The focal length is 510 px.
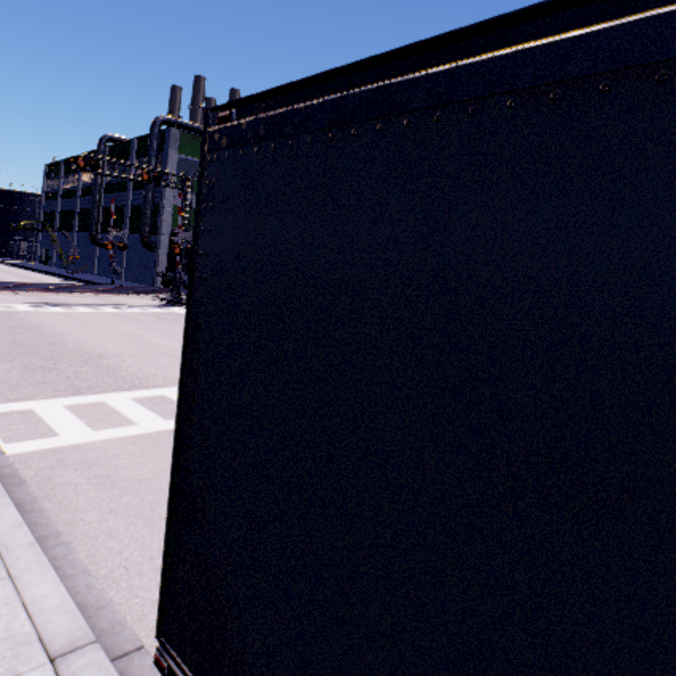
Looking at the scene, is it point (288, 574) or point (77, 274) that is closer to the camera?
point (288, 574)

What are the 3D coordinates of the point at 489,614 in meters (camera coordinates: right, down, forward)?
(0.40, 0.73, 1.48)

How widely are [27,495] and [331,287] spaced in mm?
6682

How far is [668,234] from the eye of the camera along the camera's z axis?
1117mm

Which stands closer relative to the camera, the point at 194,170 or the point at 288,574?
the point at 288,574

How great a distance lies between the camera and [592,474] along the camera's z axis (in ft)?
4.16

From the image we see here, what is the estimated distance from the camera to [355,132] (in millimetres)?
1761

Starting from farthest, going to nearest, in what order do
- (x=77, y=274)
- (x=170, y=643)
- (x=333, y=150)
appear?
(x=77, y=274)
(x=170, y=643)
(x=333, y=150)

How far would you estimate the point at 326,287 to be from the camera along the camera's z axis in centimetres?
189

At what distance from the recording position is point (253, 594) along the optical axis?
7.36 ft

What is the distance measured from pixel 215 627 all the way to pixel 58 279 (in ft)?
180

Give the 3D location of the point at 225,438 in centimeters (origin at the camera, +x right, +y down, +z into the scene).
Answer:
(-52, 44, 238)

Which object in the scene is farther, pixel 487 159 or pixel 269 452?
pixel 269 452

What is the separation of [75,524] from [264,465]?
5.36 metres

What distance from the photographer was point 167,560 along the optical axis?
2753mm

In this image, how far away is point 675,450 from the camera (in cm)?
115

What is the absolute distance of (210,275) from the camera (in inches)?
97.0

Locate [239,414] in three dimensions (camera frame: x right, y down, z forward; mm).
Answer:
(-437, 321, 2303)

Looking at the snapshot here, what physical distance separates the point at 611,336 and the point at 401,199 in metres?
0.75

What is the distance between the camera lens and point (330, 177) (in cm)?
186

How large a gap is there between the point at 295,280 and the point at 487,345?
0.86 m

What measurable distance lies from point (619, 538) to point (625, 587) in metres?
0.10

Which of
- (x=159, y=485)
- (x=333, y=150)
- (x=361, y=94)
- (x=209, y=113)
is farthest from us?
(x=159, y=485)
